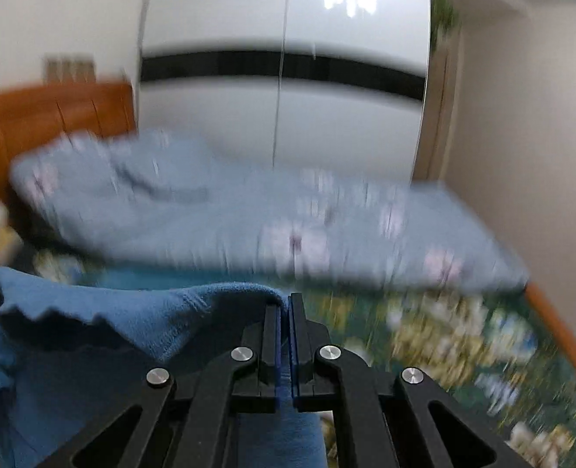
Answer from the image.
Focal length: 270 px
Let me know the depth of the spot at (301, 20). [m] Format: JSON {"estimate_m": 1.343}
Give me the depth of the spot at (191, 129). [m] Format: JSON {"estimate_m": 1.712}
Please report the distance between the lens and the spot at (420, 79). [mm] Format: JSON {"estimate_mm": 1486}
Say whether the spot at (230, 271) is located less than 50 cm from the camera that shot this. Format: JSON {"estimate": false}
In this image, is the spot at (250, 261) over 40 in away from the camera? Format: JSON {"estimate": false}
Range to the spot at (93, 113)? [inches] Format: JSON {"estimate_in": 40.8}
